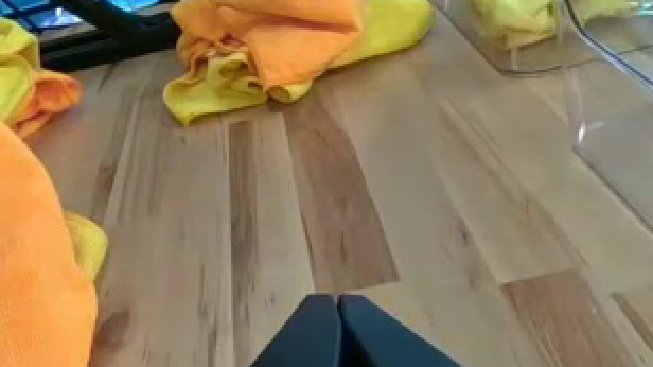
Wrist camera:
Is the spot at x=399, y=64 in front of the spot at x=346, y=331, as seen from the camera? Answer: no
Between the spot at x=613, y=247 and the spot at x=342, y=177, how much farther out is the latter in cm? Answer: 10.1 centimeters
Tell me the distance from the viewpoint to the spot at x=391, y=206. Report lengths in cm. Answer: 41.5 centimeters
